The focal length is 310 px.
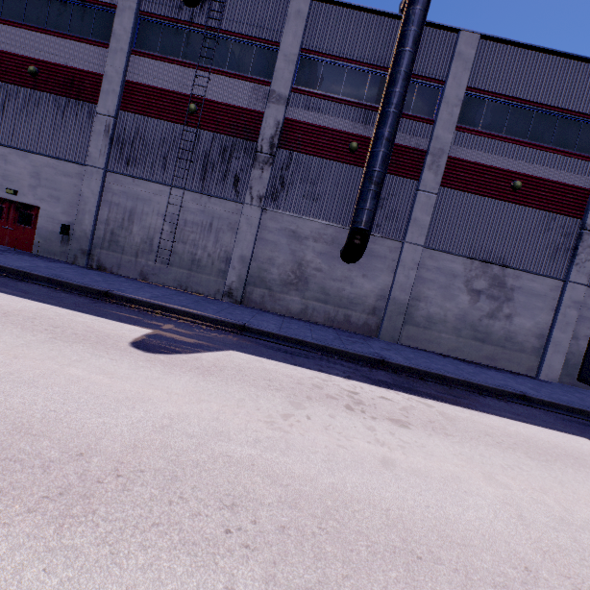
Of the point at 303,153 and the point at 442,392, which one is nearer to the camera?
the point at 442,392

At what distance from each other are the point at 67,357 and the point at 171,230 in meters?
10.8

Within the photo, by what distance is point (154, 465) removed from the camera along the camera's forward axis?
3485 millimetres

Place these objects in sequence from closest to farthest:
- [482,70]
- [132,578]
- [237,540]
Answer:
[132,578]
[237,540]
[482,70]

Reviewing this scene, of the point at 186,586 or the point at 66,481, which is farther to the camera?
the point at 66,481

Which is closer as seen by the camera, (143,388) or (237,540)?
(237,540)

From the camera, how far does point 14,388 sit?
4255 mm

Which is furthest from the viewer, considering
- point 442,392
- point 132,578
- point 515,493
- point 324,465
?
point 442,392

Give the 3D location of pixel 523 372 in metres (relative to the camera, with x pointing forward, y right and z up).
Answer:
(15.44, 11.30, -3.83)

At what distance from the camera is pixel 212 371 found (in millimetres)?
6643

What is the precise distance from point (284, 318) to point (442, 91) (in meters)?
13.1

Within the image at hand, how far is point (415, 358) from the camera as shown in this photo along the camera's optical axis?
12.4 m

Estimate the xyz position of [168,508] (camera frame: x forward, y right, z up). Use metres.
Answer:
(2.98, -1.22, -2.06)

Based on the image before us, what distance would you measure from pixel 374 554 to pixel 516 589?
1.43 m

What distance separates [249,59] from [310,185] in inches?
268

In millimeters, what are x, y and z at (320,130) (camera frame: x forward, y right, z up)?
(14792, 1224, 7975)

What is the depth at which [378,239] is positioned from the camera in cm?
1511

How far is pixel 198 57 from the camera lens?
582 inches

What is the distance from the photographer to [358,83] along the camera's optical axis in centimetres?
1473

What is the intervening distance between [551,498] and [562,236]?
14649 mm

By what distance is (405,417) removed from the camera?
6.75m

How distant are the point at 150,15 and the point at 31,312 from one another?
15594mm

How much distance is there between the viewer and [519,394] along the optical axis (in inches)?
424
